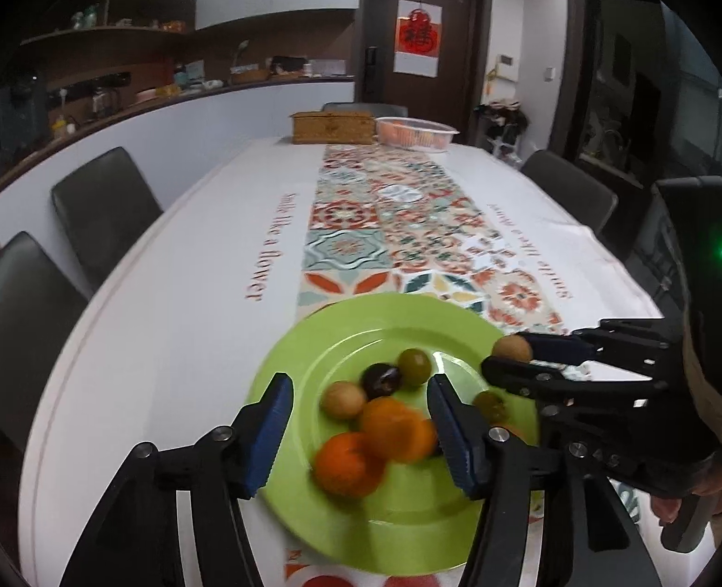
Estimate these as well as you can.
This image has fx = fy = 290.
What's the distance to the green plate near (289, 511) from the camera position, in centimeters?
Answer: 12.0
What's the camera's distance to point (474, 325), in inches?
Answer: 9.3
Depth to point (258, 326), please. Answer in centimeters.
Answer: 24.8
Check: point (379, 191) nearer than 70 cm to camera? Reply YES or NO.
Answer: YES
